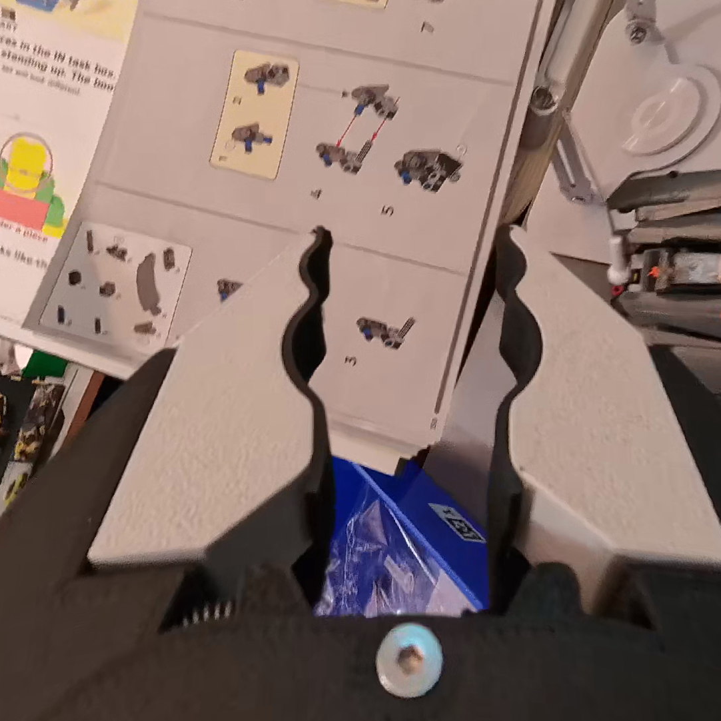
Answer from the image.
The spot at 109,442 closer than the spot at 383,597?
yes
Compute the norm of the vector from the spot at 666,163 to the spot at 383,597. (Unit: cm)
38.8cm
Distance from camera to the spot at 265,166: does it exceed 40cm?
no
